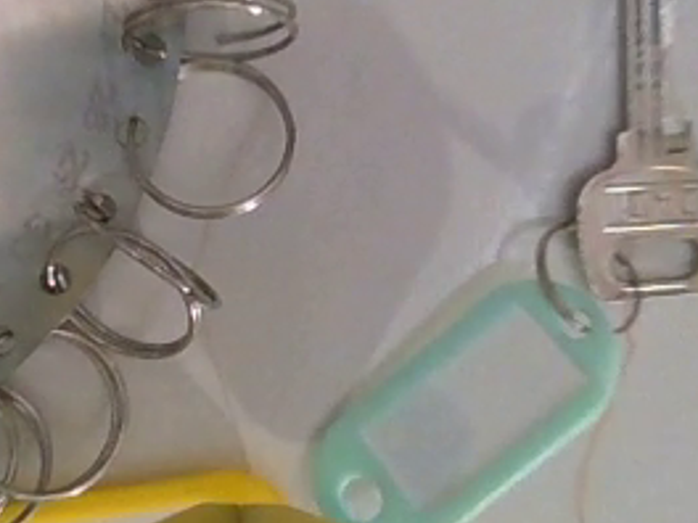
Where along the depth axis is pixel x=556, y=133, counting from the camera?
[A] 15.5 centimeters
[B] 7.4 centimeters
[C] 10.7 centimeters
A
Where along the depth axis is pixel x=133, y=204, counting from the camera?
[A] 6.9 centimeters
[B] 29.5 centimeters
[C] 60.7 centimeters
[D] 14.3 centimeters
D
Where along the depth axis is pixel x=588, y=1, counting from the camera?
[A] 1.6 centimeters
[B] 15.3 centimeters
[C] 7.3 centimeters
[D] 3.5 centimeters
B
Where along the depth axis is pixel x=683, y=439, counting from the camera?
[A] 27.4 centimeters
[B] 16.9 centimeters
B
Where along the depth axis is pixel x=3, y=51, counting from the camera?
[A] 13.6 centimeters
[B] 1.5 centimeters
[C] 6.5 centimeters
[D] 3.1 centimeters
A
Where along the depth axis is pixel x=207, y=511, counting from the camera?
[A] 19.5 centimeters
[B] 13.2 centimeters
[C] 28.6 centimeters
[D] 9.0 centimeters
D
